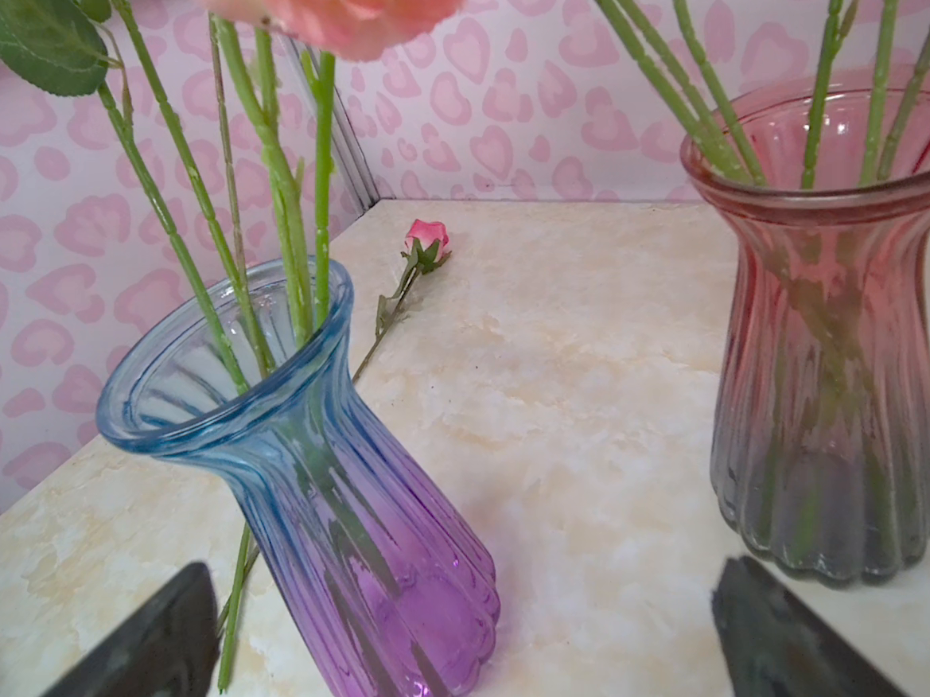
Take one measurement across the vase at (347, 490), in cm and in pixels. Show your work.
Physical size ≈ 22.5 cm
Edge pixels: (183, 305), (490, 653)
Apparent size = √((490 − 183)² + (653 − 305)²) = 464 px
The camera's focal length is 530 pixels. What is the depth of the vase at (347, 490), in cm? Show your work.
Distance from the camera = focal length × physical size ÷ apparent size = 530 × 22.5 ÷ 464 = 25.7 cm
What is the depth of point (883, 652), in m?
0.245
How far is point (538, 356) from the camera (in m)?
0.480
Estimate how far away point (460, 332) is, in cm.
54.3
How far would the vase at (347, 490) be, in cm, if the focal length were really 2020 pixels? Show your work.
Distance from the camera = focal length × physical size ÷ apparent size = 2020 × 22.5 ÷ 464 = 98.0 cm
